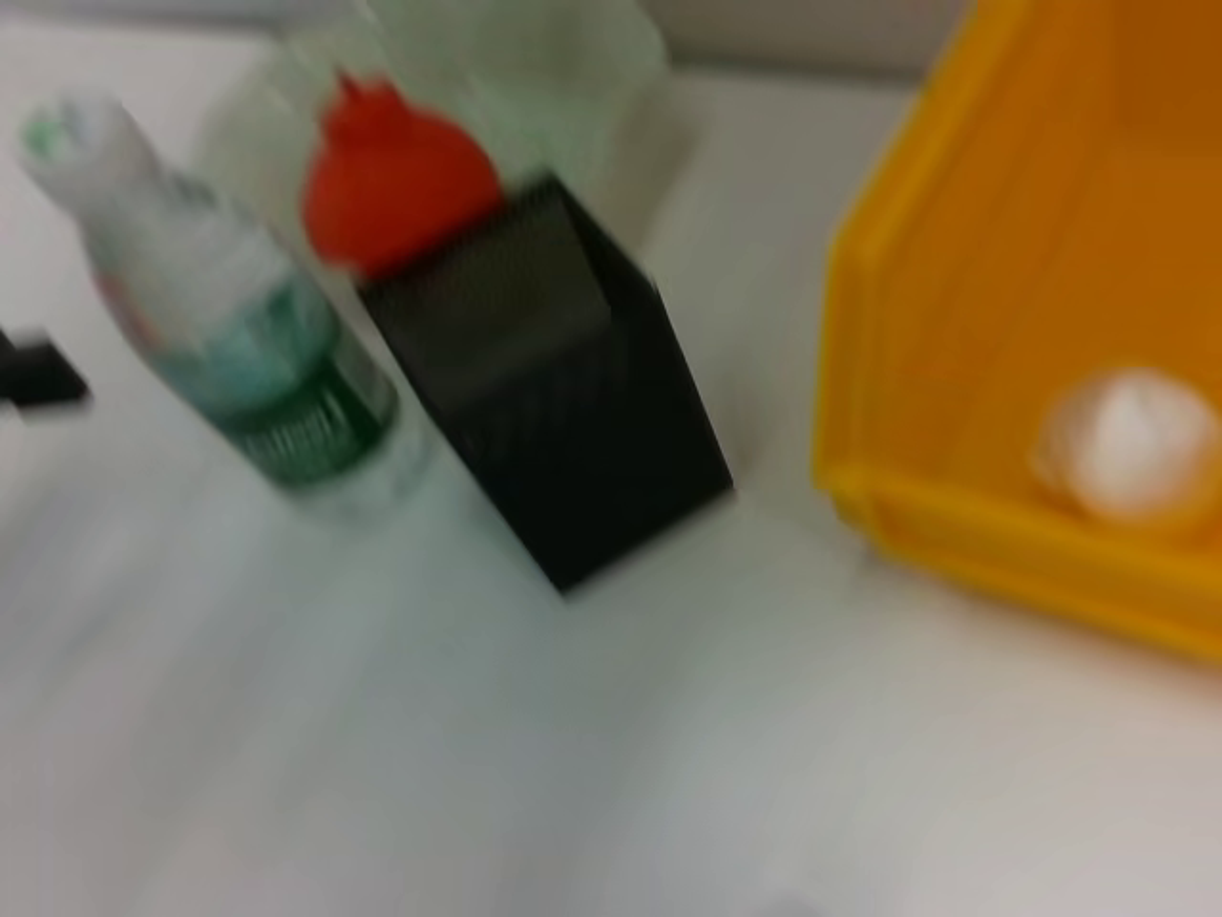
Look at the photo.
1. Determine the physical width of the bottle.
5.4 centimetres
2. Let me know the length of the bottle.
14.8 centimetres
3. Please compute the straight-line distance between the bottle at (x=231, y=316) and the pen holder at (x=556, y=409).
11.0 centimetres
